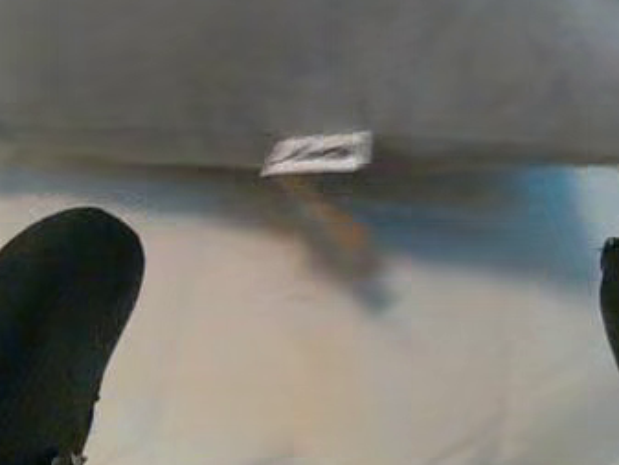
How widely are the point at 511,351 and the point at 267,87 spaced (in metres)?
0.126

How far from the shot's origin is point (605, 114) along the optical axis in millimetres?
196

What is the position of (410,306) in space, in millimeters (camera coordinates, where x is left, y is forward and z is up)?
(-36, 275, -26)

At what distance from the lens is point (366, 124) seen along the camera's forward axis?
21.5 centimetres

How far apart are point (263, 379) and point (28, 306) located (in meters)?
0.199

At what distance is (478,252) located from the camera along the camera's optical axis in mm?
279

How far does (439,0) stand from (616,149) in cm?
6.1

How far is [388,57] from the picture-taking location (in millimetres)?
206

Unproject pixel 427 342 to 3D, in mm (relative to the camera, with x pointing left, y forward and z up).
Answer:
(-41, 270, -39)

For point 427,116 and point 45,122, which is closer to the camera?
point 427,116

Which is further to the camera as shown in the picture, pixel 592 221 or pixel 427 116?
pixel 592 221

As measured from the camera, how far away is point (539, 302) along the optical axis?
10.68 inches

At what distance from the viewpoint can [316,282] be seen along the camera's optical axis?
0.924 feet

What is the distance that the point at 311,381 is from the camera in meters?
0.268

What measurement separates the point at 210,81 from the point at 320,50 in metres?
0.039

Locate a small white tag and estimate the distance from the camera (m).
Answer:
(316, 149), 0.227 m

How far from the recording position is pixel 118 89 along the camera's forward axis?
0.805ft
